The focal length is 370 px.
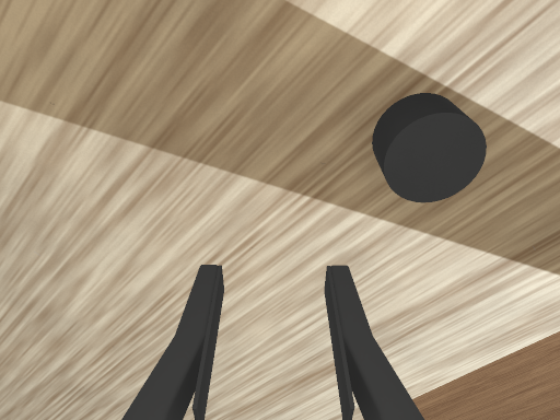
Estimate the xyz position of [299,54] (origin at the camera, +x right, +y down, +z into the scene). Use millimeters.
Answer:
(8, -66, 159)

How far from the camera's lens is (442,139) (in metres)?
0.152

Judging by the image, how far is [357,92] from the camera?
0.167 m

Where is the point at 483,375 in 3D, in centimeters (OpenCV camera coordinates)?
(85.6, 69.5, 156.3)

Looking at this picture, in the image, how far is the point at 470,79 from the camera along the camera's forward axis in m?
0.164

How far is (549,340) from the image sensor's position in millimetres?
1430

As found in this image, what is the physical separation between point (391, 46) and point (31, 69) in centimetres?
15.6

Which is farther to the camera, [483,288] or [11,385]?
[11,385]

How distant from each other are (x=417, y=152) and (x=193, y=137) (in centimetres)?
10.3

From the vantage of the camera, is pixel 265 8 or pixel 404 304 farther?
pixel 404 304

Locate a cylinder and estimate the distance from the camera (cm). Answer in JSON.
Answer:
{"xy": [428, 148], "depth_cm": 15.4}

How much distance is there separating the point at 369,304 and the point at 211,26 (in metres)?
0.187

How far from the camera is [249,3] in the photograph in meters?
0.148

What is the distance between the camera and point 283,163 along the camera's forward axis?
188 mm

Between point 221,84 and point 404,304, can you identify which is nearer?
point 221,84

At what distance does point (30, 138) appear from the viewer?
0.182 metres

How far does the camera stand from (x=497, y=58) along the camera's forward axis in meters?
0.159

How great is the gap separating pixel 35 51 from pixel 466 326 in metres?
0.292
